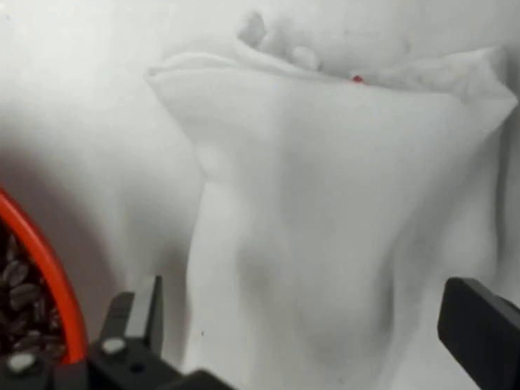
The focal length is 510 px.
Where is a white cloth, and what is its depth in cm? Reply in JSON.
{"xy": [350, 166], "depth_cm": 17.6}
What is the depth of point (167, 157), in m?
0.212
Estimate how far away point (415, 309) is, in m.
0.198
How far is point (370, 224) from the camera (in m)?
0.182
